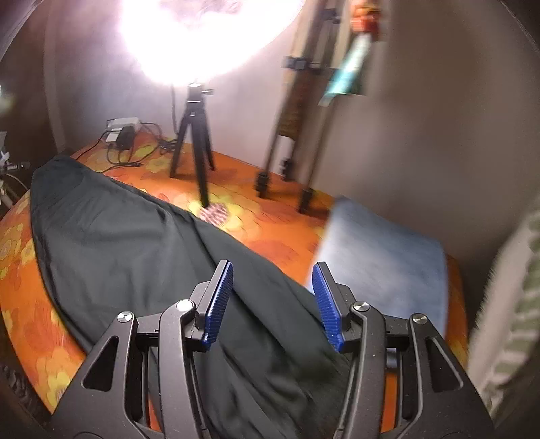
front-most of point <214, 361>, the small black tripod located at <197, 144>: point <214, 361>
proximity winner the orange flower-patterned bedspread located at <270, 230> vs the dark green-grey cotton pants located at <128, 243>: the dark green-grey cotton pants
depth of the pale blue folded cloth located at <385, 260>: 304 mm
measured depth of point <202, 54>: 321 mm
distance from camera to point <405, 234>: 337 mm
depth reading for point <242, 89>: 368 mm
